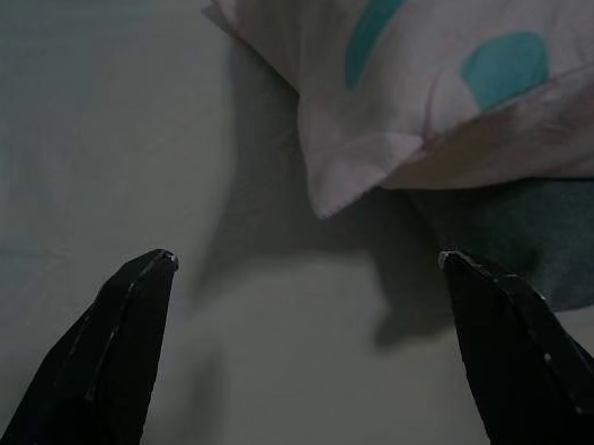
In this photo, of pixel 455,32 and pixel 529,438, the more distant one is pixel 455,32.
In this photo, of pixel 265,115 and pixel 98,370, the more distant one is pixel 265,115.
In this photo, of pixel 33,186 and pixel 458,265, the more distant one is pixel 33,186.
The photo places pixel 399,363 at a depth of 348 mm.
